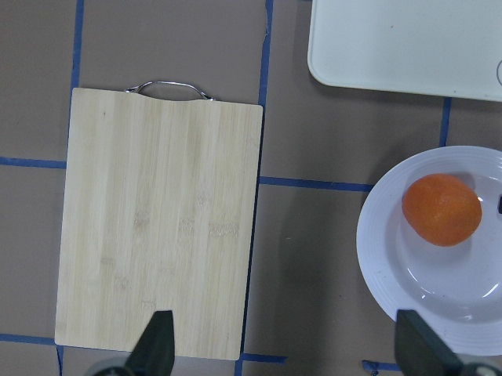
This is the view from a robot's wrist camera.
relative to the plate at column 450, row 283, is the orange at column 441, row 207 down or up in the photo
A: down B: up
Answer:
B
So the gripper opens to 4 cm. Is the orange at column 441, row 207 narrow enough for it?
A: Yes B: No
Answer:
B
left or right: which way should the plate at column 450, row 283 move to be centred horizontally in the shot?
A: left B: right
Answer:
A
